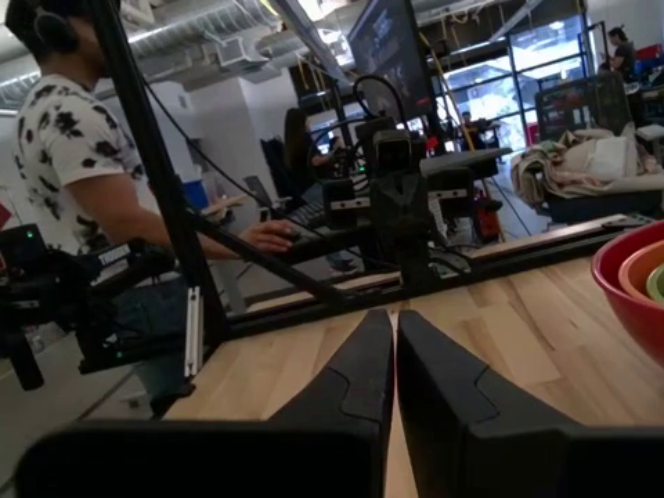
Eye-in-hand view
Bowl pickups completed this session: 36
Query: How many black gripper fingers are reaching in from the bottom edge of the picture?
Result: Two fingers
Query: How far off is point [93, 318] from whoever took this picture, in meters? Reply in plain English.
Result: The camera is 0.81 metres from point [93, 318].
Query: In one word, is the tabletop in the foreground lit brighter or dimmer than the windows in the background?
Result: Dimmer
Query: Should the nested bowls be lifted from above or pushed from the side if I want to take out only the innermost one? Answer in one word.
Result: Lifted
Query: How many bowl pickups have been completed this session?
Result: 36 pickups
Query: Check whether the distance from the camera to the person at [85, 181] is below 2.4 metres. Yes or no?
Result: Yes.
